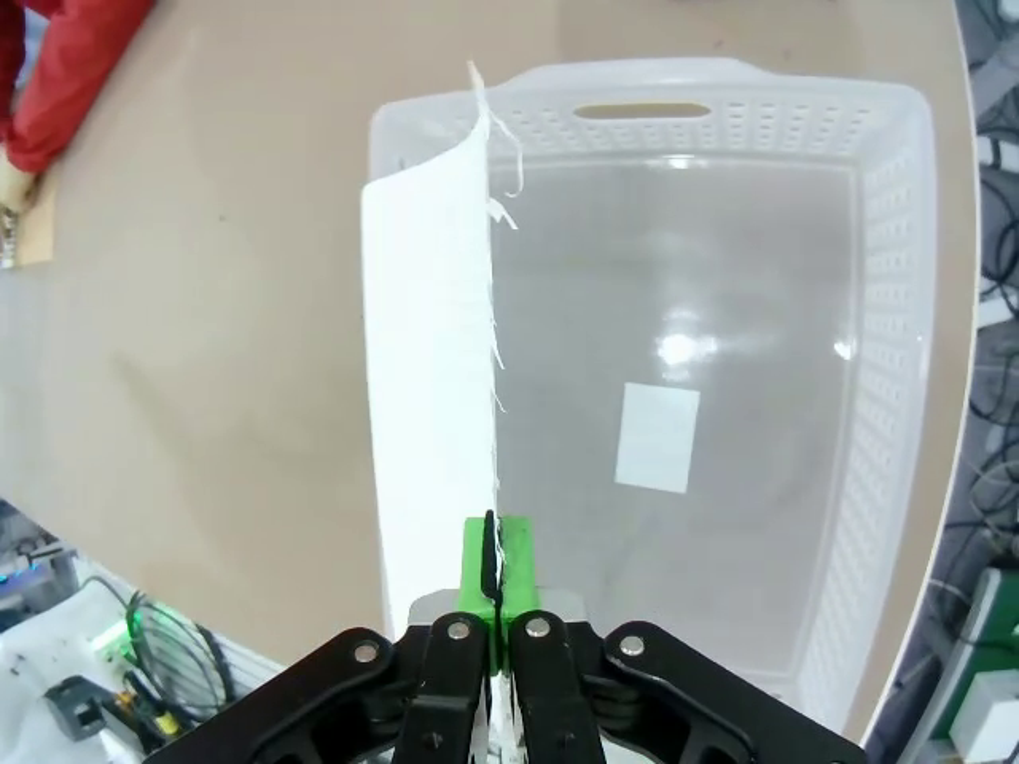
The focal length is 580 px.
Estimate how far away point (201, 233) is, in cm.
36.5
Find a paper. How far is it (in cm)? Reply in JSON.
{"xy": [659, 414], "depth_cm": 26.8}
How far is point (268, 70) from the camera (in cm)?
32.4
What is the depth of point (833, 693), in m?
0.198
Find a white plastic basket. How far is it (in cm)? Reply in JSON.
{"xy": [730, 253], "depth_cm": 24.4}
